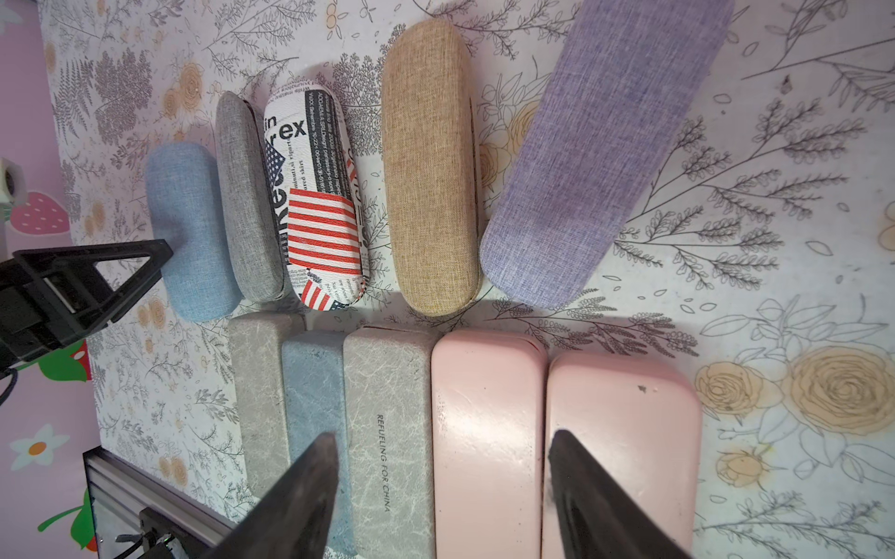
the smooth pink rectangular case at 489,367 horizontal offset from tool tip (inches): right by 1
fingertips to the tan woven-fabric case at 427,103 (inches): 7
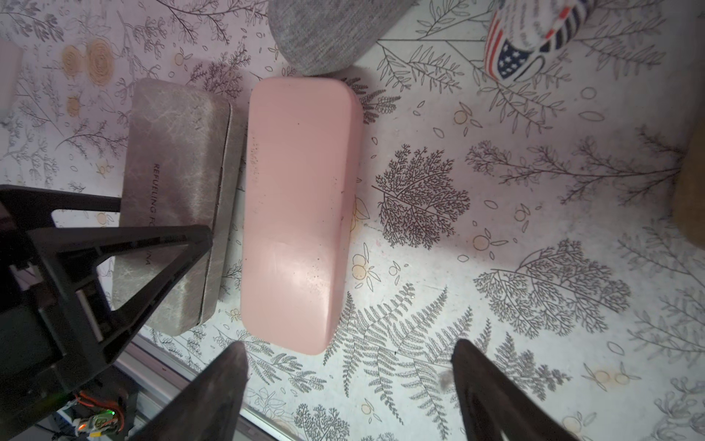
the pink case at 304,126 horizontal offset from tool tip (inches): left by 1
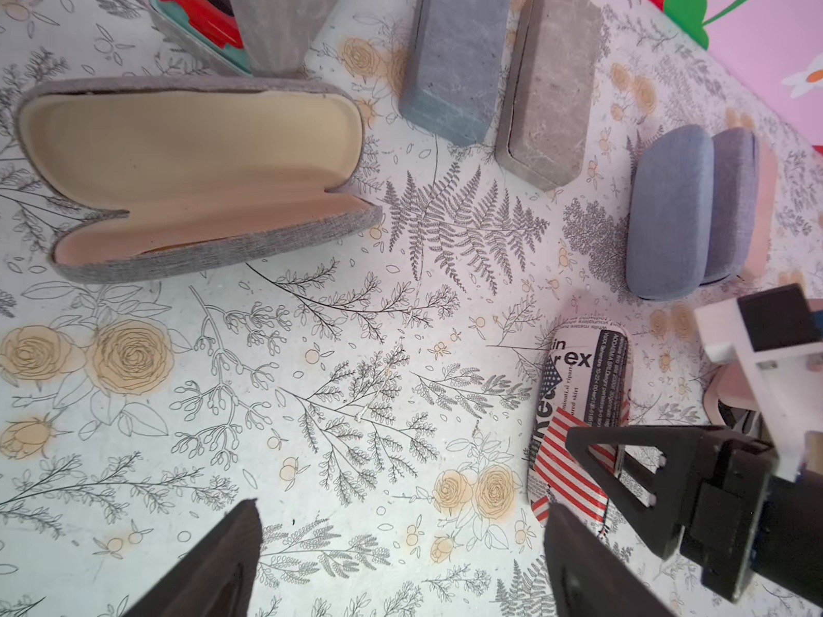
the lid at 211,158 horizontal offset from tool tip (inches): left by 4
